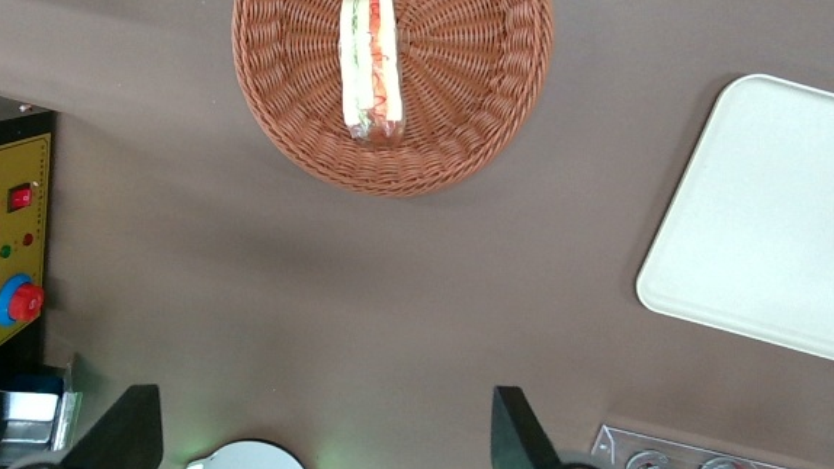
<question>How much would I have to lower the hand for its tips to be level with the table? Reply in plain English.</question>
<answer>I'd estimate 45.5 cm.</answer>
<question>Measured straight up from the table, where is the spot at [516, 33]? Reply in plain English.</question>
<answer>It's 2.6 cm up.</answer>
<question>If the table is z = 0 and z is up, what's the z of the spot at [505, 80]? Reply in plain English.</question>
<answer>Its height is 2.4 cm.</answer>
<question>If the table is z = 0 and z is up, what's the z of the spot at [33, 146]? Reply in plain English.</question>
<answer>Its height is 4.9 cm.</answer>
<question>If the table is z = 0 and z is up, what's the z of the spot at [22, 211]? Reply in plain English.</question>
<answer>It's 6.2 cm up.</answer>
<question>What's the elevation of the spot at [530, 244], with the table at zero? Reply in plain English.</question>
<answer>It's 0.0 cm up.</answer>
